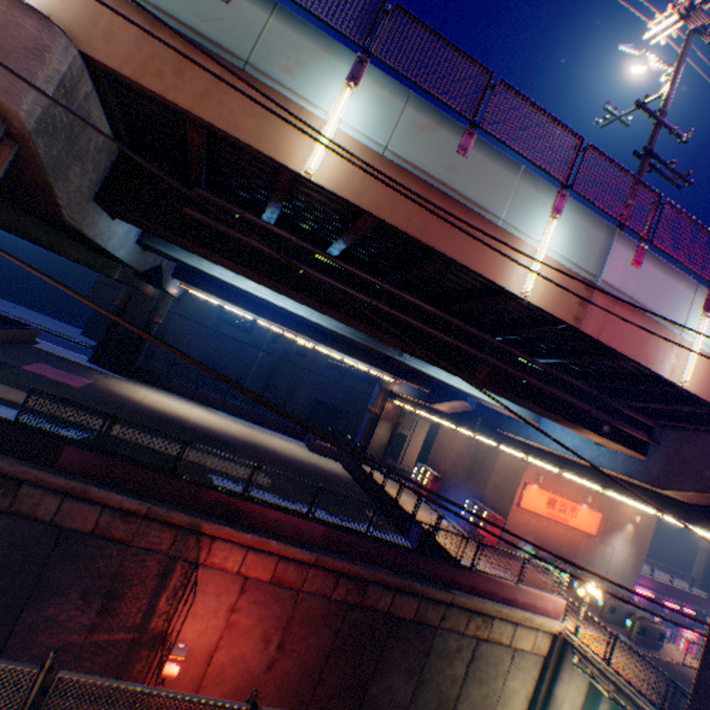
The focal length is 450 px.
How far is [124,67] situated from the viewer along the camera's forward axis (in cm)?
709

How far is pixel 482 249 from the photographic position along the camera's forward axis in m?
9.06

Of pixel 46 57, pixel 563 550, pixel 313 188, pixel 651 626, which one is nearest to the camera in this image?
pixel 46 57

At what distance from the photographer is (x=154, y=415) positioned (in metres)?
26.9

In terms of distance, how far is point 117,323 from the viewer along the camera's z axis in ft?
114

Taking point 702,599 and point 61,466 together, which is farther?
point 702,599

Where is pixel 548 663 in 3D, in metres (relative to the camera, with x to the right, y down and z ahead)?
(8.37, 13.14, 20.15)

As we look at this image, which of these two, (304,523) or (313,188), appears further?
(304,523)

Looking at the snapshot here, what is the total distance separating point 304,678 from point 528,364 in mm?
13922

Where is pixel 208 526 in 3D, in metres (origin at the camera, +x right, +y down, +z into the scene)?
(-4.88, 5.64, 15.95)

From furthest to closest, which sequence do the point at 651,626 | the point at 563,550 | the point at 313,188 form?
the point at 563,550 > the point at 651,626 > the point at 313,188

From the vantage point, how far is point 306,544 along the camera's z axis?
17299mm

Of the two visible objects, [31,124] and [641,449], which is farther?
[641,449]

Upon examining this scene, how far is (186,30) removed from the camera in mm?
7280

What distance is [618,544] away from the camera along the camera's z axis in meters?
31.9

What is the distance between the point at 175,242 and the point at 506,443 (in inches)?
749

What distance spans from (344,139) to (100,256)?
13188mm

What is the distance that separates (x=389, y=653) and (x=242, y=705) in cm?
1473

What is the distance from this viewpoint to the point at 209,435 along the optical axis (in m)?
27.8

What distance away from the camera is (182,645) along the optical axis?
14.2 metres

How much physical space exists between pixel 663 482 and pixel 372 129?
45.3 feet

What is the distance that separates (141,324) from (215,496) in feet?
74.7

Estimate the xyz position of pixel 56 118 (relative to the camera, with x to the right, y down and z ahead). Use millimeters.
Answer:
(-4684, -3743, 7114)
